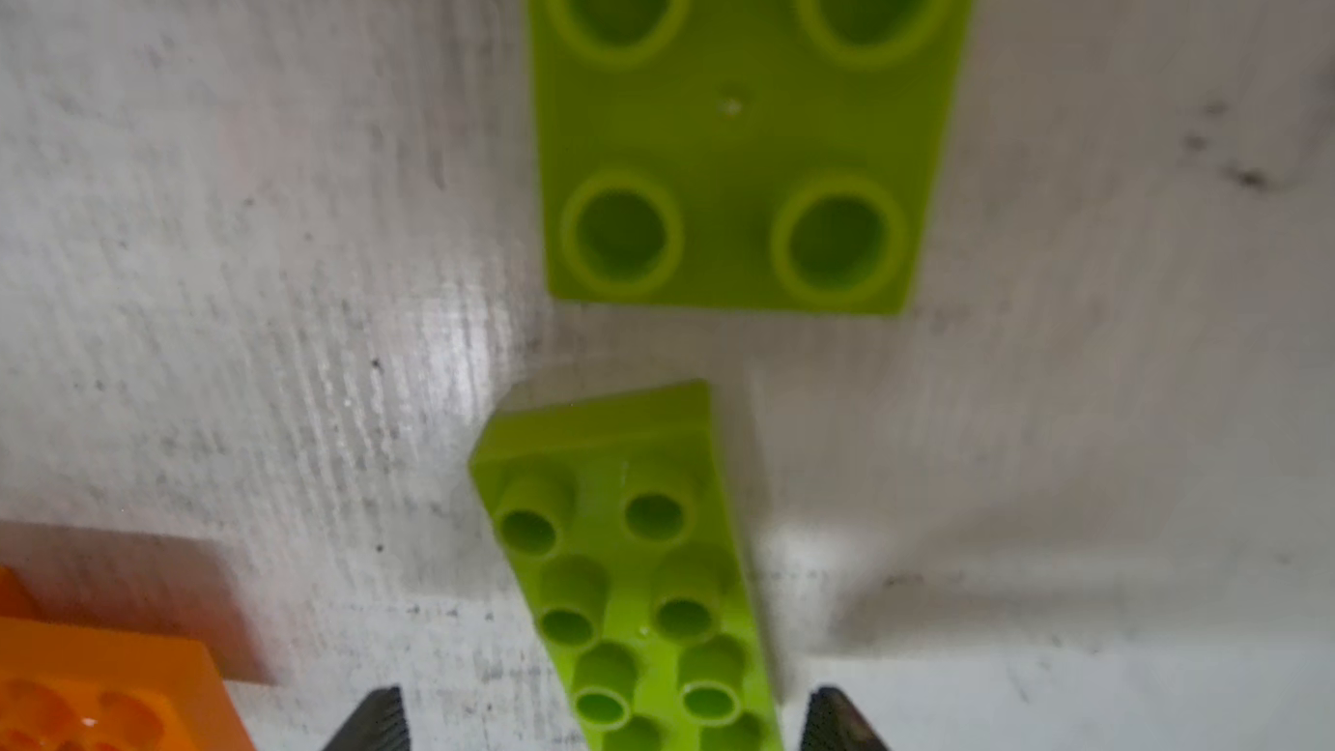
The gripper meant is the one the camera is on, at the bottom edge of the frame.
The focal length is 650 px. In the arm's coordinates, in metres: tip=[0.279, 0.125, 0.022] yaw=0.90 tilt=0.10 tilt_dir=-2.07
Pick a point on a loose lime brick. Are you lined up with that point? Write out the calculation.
Loose lime brick: pixel (641, 589)
Where the gripper would land: (598, 725)
Error right in the picture ≈ 0.006 m
Error up in the picture ≈ 0.023 m
Picture right, in the arm's axes = (cos(yaw), sin(yaw)) = (cos(0.90), sin(0.90)) = (0.622, 0.783)
Picture up, in the arm's axes = (-sin(yaw), cos(yaw)) = (-0.783, 0.622)
Move = error right × picture right + error up × picture up = 0.006 × (0.622, 0.783) + 0.023 × (-0.783, 0.622) = (-0.014, 0.019) m
Goal = tip + move = (0.279, 0.125) + (-0.014, 0.019) = (0.265, 0.144) m
Length of the move = √((-0.014)² + 0.019²) = 0.024 m
Lined up (within 0.02 m)? 0.024 ≥ 0.02, so no
